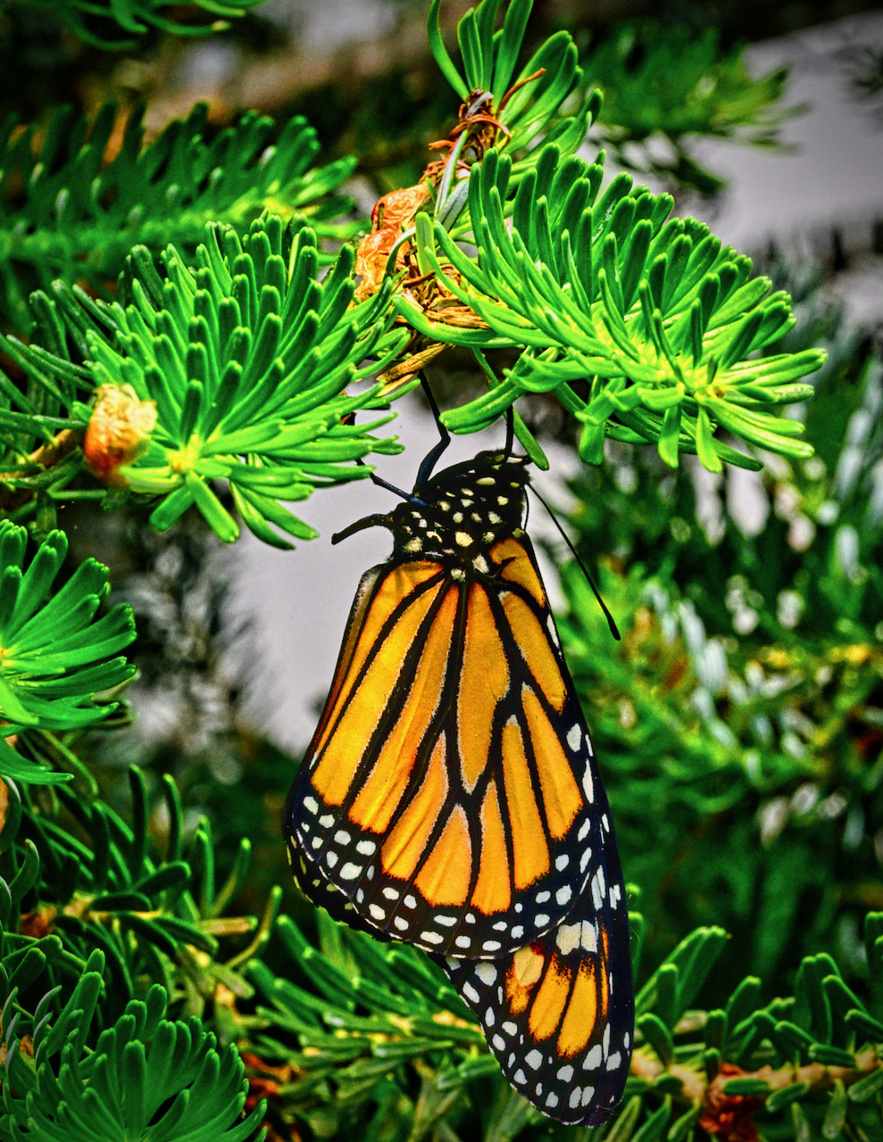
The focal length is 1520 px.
Which is farther away in this picture, the point at x=217, y=453 or the butterfly clinging to branch at pixel x=474, y=788?
It's the butterfly clinging to branch at pixel x=474, y=788.

How far away from the viewer does the point at x=382, y=818 sit?
12.6 cm.

distance from camera to the point at x=549, y=972?
The point at x=549, y=972 sits about 13.0 cm away.

I'd like the distance from the camera to the point at x=622, y=944.
Maybe 12.7 cm.

